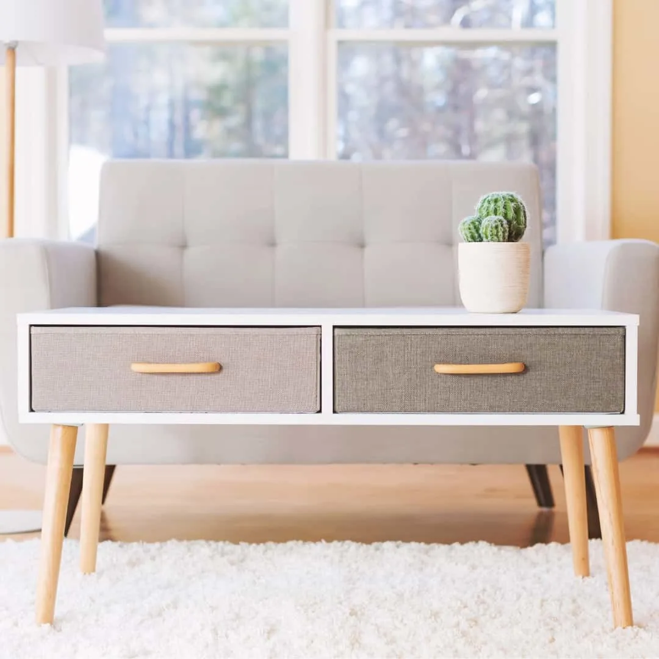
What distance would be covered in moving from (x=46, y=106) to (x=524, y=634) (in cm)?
254

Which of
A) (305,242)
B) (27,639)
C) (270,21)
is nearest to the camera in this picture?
(27,639)

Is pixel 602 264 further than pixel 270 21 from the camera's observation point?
No

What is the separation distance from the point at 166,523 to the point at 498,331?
1.09m

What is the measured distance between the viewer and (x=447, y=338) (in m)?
1.30

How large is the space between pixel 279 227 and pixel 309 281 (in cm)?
17

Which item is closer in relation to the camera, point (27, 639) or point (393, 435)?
point (27, 639)

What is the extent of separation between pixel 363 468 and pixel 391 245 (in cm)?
83

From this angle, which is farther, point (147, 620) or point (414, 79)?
point (414, 79)

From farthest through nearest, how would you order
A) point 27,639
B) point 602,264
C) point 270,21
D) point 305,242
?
point 270,21 → point 305,242 → point 602,264 → point 27,639

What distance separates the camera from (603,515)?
4.37 ft

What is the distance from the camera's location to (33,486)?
8.16 feet

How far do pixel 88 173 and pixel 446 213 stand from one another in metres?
1.52

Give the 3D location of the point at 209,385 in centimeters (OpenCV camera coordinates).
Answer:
(-18, 9, 132)

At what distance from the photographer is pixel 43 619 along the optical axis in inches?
53.2

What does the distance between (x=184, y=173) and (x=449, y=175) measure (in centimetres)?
70

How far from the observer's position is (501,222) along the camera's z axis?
1.41 metres

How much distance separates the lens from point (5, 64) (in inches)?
102

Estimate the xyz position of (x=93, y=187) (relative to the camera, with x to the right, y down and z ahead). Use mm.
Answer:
(-866, -523, 3189)

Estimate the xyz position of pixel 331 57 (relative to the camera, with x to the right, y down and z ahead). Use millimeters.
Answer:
(8, -978, 3117)

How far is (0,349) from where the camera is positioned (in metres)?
1.84

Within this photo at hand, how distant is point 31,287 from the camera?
5.86 ft

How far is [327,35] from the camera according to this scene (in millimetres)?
3117
